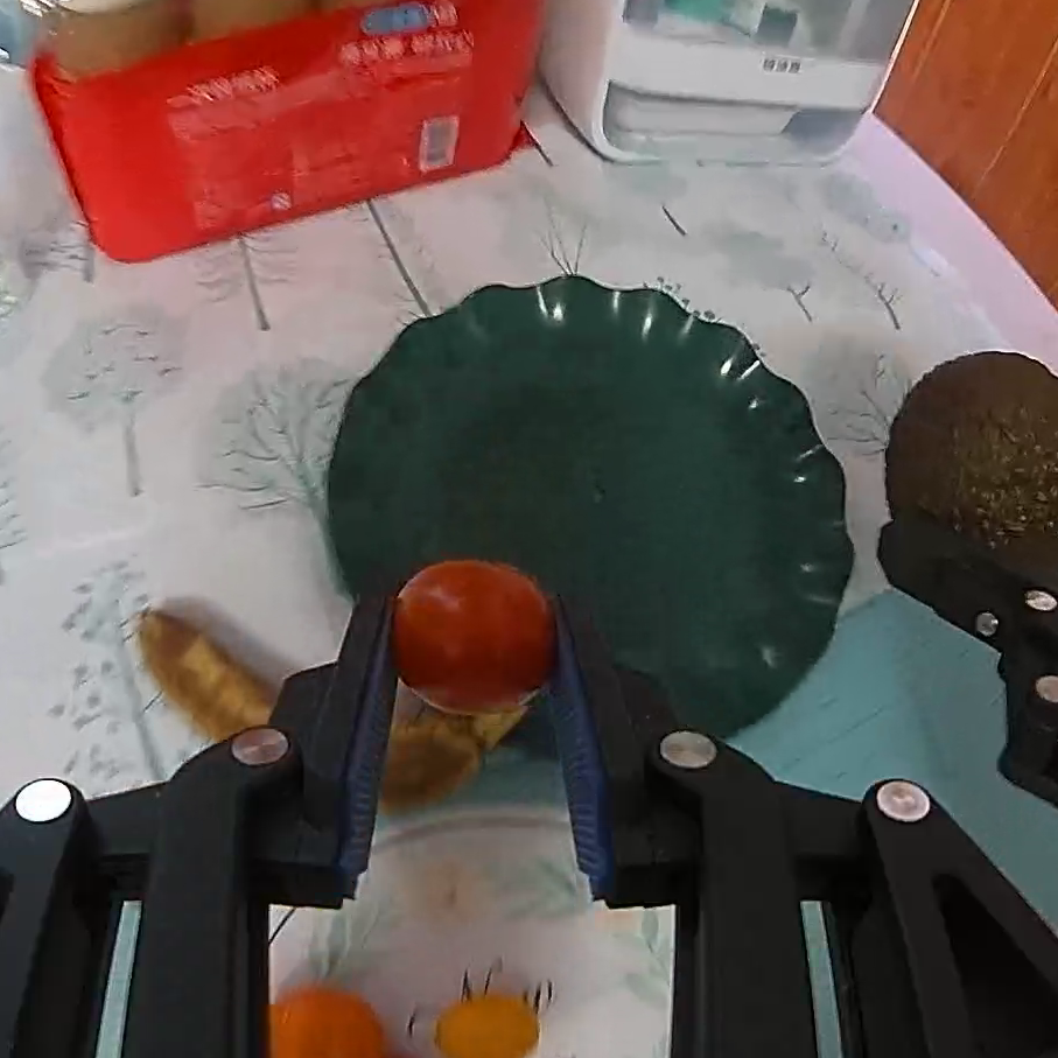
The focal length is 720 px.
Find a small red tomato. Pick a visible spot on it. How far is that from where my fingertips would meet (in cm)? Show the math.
Where the fingertips would meet: at (459, 619), depth ≈ 13.1 cm
Small red tomato: at (474, 629), depth ≈ 10.8 cm
Ahead = object depth - fingertip depth = 10.8 - 13.1 = -2.3 cm
Right of the fingertips ≈ 0.2 cm
Down from the fingertips ≈ -0.5 cm
Straight-line distance = √(ahead² + right² + down²) = √((-2.3)² + 0.2² + (-0.5)²) = 2.4 cm
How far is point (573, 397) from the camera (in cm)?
35.1
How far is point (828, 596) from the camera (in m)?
0.28
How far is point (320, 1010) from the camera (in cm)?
18.1
